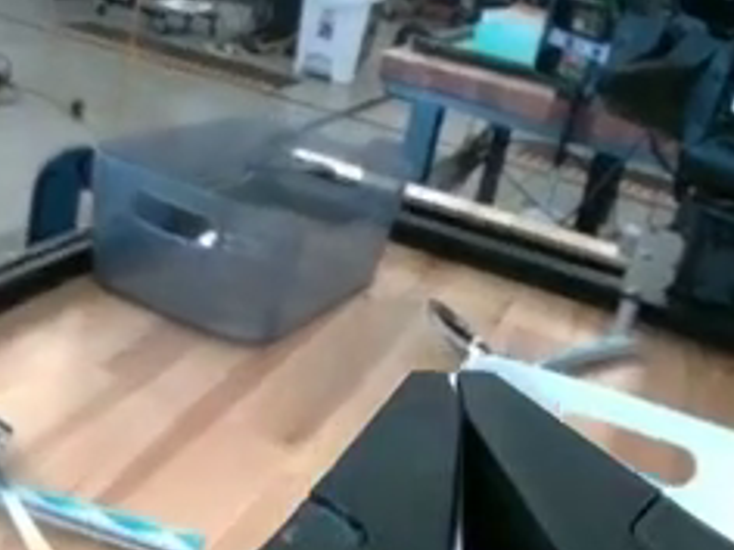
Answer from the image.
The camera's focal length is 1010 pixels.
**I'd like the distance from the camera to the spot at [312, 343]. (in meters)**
Around 0.589 meters.

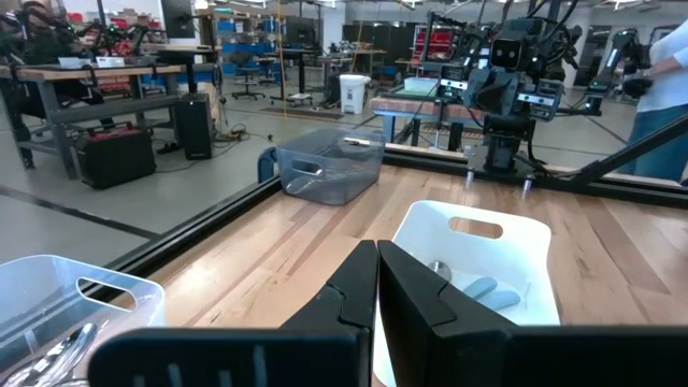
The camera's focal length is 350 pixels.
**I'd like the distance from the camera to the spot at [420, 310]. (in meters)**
Around 0.064 meters.

